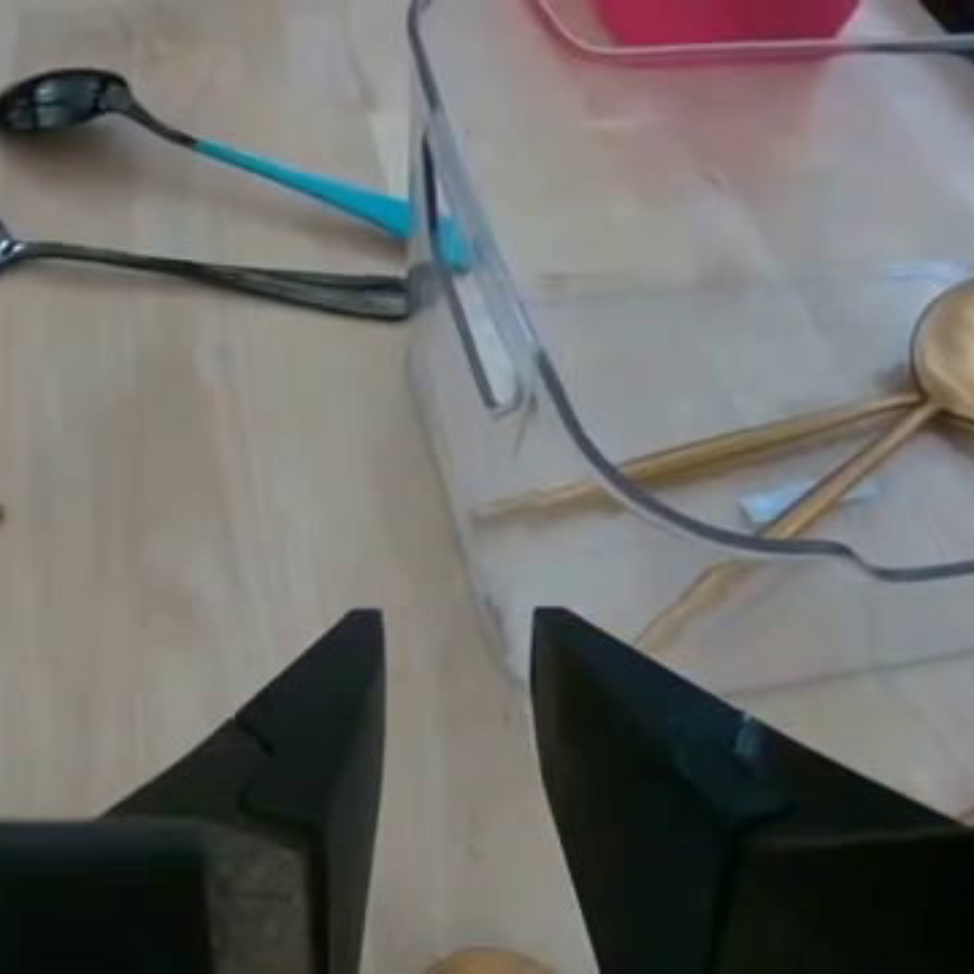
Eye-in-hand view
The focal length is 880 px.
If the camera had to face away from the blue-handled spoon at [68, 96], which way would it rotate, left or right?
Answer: Right
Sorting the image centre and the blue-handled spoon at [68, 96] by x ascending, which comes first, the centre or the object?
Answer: The object
